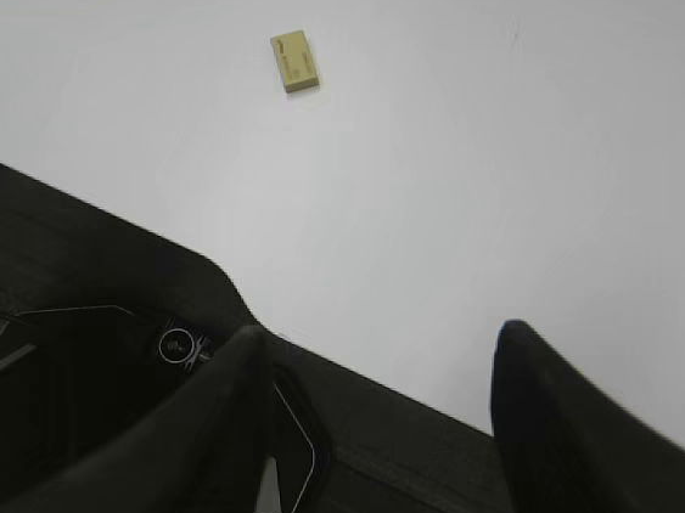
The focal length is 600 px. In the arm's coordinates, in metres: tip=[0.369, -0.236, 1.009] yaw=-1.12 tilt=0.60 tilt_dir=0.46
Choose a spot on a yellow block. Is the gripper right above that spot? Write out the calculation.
Yellow block: pixel (293, 61)
Where the gripper would land: (380, 356)
Gap right in the image ≈ -0.053 m
Gap up in the image ≈ 0.176 m
Image right, in the arm's axes = (cos(yaw), sin(yaw)) = (cos(-1.12), sin(-1.12)) = (0.436, -0.900)
Image up, in the arm's axes = (-sin(yaw), cos(yaw)) = (0.900, 0.436)
Move = gap right × image right + gap up × image up = -0.053 × (0.436, -0.900) + 0.176 × (0.900, 0.436) = (0.135, 0.124) m
Target = tip + move = (0.369, -0.236) + (0.135, 0.124) = (0.504, -0.112) m
Distance to move = √(0.135² + 0.124²) = 0.183 m
Lined up (within 0.02 m)? 0.183 ≥ 0.02, so no
